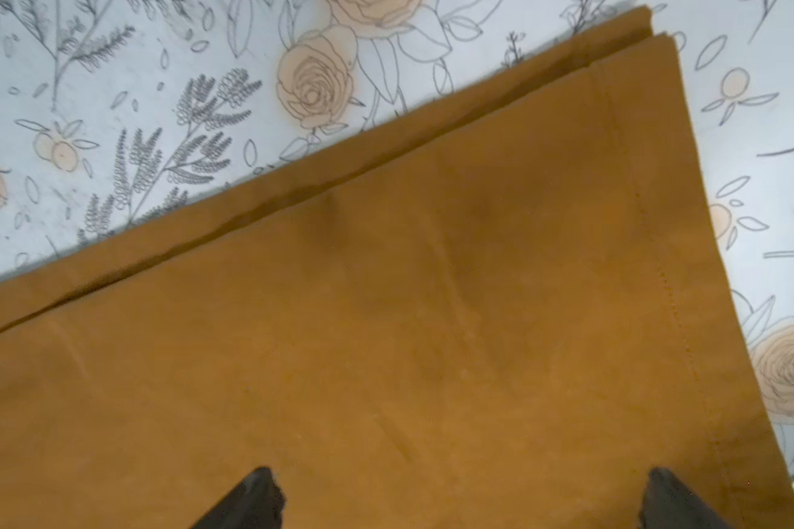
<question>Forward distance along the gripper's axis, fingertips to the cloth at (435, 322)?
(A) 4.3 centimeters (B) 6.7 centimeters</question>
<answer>B</answer>
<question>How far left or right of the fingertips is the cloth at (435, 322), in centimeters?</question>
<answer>Left: 1.0 centimeters</answer>
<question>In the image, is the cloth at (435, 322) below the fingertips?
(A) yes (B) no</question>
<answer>B</answer>
